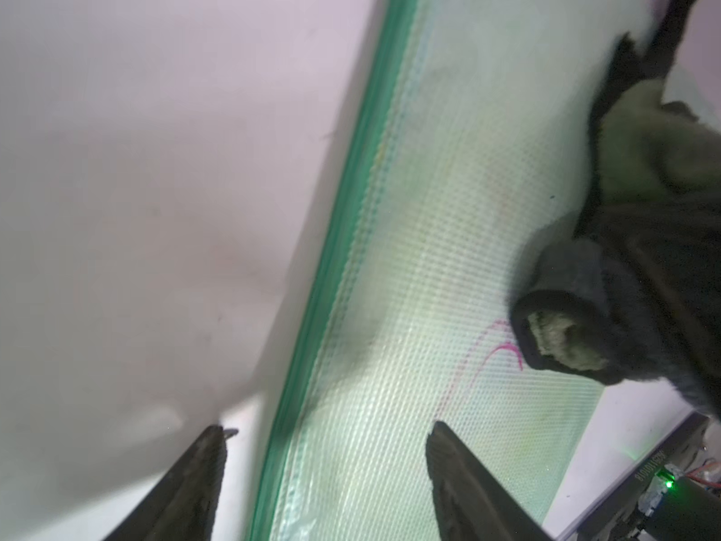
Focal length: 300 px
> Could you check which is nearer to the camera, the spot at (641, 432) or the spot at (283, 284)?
The spot at (283, 284)
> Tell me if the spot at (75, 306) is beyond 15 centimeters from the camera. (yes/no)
No
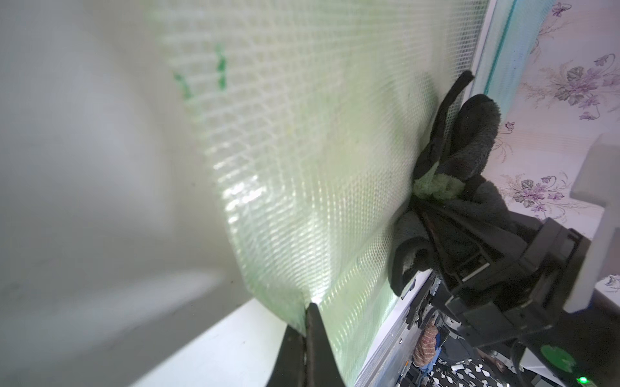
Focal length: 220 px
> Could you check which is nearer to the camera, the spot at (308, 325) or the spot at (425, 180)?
The spot at (308, 325)
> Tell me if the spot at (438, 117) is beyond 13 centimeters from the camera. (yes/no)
Yes
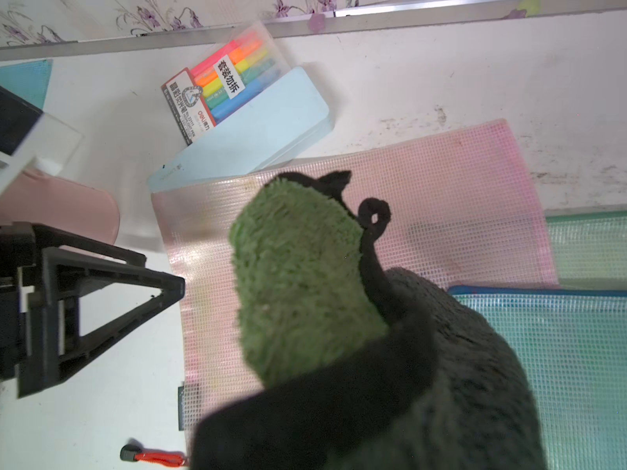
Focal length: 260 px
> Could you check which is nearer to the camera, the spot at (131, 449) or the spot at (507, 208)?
The spot at (507, 208)
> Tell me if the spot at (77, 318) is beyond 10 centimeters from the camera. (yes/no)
Yes
